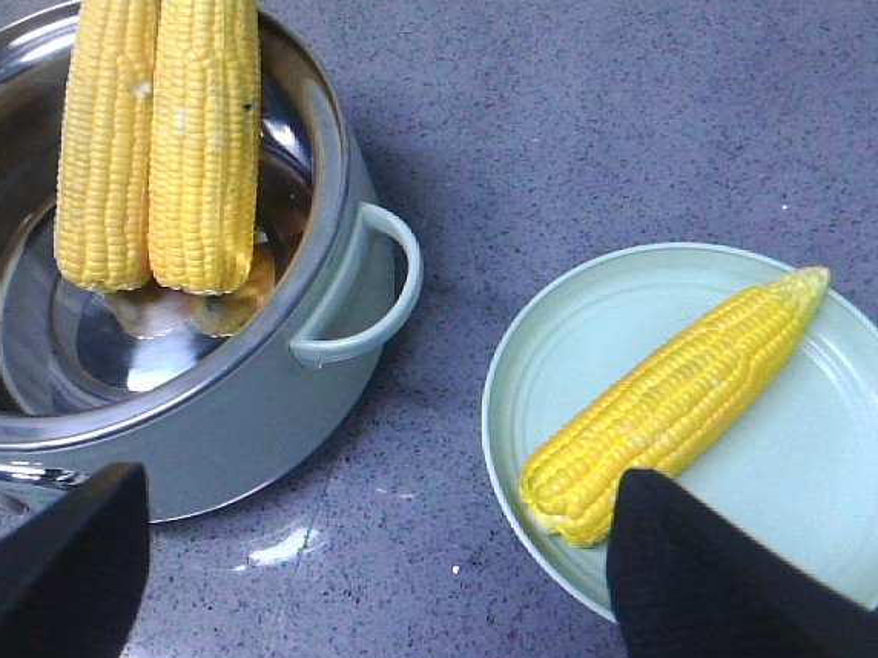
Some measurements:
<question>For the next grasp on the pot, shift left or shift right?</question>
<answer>Left, I think.</answer>
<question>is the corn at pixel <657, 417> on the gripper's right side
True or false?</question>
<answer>true</answer>
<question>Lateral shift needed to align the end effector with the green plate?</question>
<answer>7.5 inches right, approximately.</answer>
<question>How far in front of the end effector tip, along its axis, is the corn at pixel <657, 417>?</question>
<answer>About 7.7 inches along the axis.</answer>
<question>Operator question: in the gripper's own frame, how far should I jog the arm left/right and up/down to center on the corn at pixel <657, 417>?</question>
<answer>It's 4.7 inches right and 3.3 inches down in the gripper's frame.</answer>
